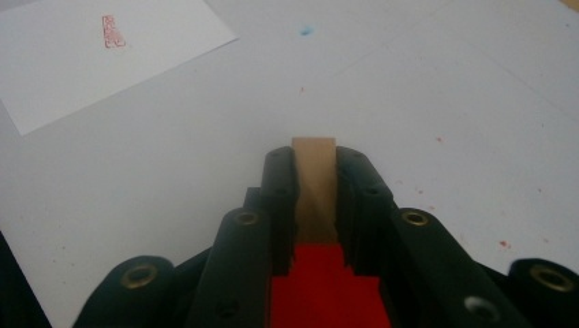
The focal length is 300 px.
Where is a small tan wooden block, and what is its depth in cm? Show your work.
Location: (314, 170)
Endpoints: (314, 138), (318, 242)
Size in the image = sqrt((318 - 314)^2 + (242 - 138)^2) = 104 px
Real size: about 3.5 cm
Depth = focal length * real size / size in the image = 300 * 3.5 / 104 = 10.1 cm
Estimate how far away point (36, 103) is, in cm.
17.6
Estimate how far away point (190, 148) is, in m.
0.177
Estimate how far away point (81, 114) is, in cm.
17.7
